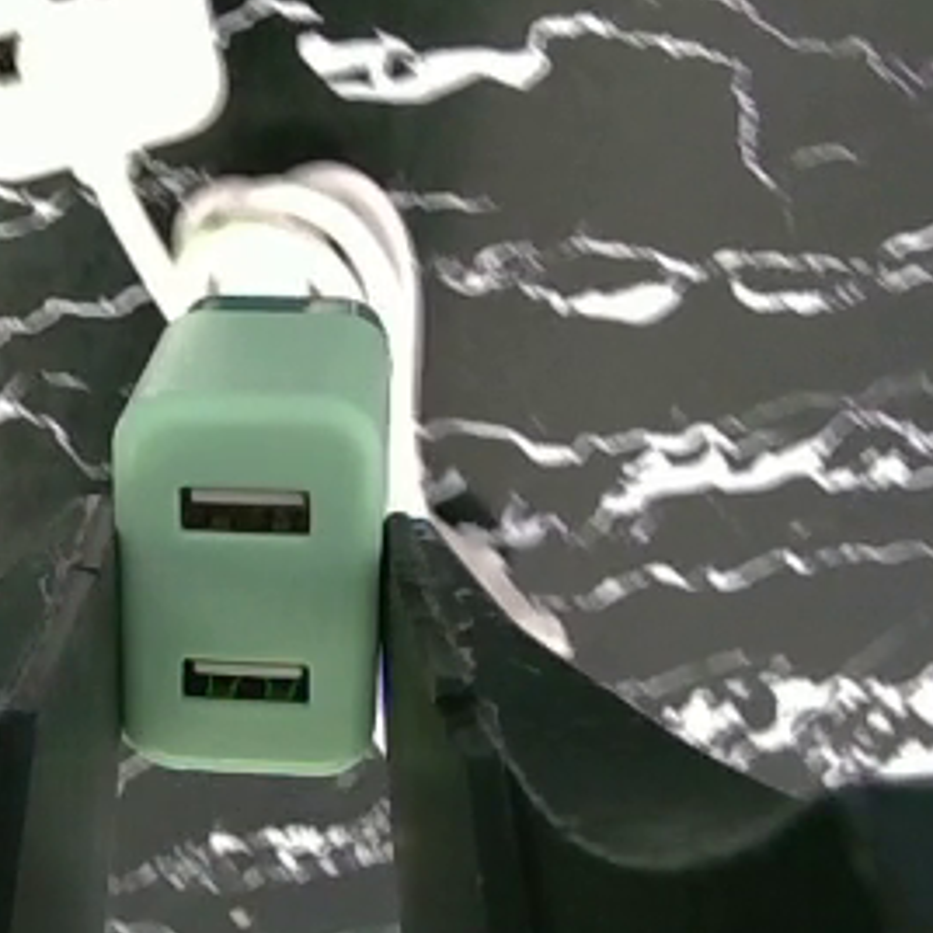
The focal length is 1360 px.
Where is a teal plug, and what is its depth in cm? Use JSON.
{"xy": [255, 422], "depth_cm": 12.6}
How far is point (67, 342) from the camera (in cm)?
29.6
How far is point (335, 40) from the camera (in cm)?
27.3
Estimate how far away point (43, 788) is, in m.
0.076
